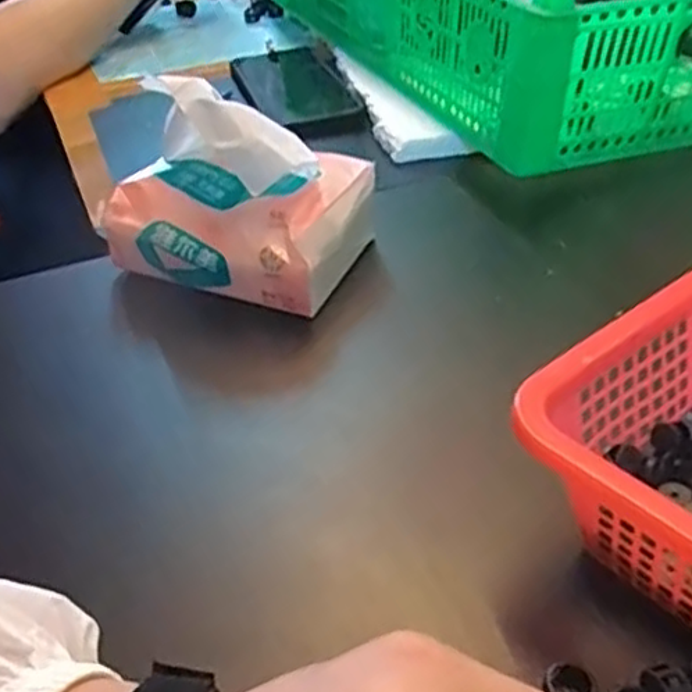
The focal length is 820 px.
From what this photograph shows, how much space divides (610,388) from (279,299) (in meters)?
0.195

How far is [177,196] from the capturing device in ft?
1.533

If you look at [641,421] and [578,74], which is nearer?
[641,421]

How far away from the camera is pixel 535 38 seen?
0.509 metres

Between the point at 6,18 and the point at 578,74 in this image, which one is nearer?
the point at 578,74

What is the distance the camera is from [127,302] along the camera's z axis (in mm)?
480

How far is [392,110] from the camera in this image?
0.641m

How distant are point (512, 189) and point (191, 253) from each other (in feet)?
0.828

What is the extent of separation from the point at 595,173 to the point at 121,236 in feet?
1.096

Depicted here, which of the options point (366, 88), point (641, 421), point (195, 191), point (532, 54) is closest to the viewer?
point (641, 421)

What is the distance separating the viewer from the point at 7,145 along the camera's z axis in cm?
95.7

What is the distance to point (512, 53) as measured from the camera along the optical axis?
1.734ft

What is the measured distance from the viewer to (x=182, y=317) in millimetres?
471

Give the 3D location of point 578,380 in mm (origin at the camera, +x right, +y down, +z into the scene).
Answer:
(84, 13, 304)

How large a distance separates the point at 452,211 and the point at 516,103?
77 millimetres

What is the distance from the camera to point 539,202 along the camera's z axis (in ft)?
1.921

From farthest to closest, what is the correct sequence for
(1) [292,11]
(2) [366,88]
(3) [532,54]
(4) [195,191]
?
(1) [292,11]
(2) [366,88]
(3) [532,54]
(4) [195,191]

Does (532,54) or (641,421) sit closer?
(641,421)

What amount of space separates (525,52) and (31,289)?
1.087 ft

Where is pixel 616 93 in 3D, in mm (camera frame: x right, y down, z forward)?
(171, -160, 552)

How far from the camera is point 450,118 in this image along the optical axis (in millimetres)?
626

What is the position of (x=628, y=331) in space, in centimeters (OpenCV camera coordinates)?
(10.7, -0.5, 32.2)

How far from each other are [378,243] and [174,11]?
1.765 feet
